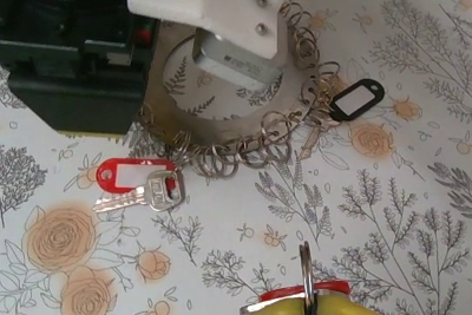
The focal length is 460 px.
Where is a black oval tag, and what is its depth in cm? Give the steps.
Location: (355, 99)
Edge pixels: (347, 87), (364, 113)
Size in pixels = sqrt((364 - 347)**2 + (113 - 87)**2) = 31 px
True size ~ 2.4 cm
Distance from the camera = focal length * true size / size in pixels = 460 * 2.4 / 31 = 35.6 cm
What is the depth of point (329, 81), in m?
0.342
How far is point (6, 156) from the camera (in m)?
0.292
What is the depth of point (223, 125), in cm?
31.5
